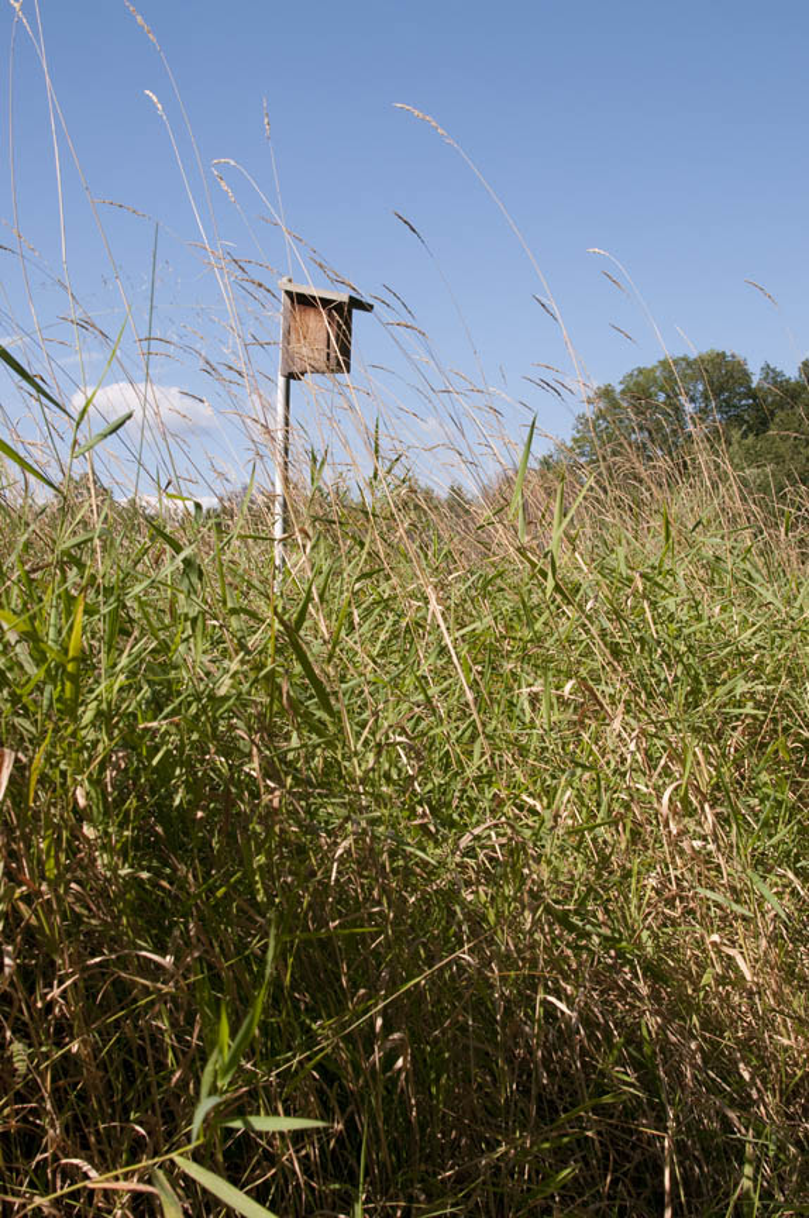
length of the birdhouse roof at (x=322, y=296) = 1.0 feet
